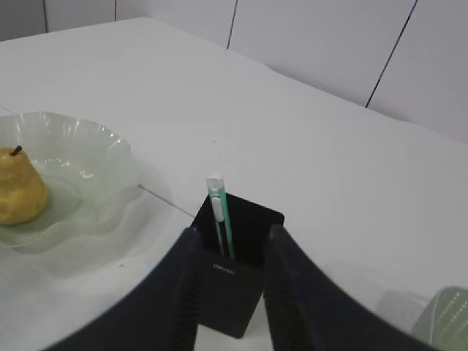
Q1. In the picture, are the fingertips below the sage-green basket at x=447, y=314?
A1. No.

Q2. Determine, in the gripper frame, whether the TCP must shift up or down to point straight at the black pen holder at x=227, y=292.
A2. In the gripper frame, pointing straight at the black pen holder at x=227, y=292 requires the gripper to move down.

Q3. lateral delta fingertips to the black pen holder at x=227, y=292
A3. 0.2 centimetres left, roughly.

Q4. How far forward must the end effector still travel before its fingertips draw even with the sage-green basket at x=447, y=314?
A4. About 13.9 centimetres along the axis.

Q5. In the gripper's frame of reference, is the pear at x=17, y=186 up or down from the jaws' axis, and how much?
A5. The up/down move of the end effector in its own frame that lines it up with the pear at x=17, y=186 is 9.6 centimetres down.

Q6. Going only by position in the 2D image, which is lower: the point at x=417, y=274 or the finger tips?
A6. In the 2D image, the point at x=417, y=274 appears lower than the finger tips.

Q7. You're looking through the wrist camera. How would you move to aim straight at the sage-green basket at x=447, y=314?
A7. About 20.0 centimetres right and 19.2 centimetres down.

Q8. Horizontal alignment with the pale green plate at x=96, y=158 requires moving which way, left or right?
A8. Left.

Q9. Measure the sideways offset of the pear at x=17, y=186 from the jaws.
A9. Estimate: 20.7 centimetres left.

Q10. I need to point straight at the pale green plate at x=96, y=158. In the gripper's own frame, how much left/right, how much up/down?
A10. The gripper should go 16.9 centimetres left and 11.5 centimetres down.

